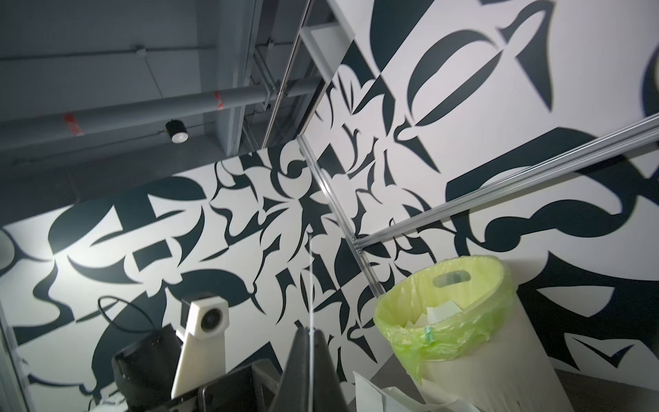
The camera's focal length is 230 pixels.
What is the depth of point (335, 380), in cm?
6.6
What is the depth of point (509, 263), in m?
0.552
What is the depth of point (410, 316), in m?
0.577
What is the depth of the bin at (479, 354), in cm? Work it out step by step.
Actual size ≈ 21.5 cm
Edge pixels: (412, 379), (531, 325)
Apparent size = √((531 - 412)² + (379 - 325)²) = 131 px
Distance = focal length × actual size / apparent size = 230 × 21.5 / 131 = 37.7 cm
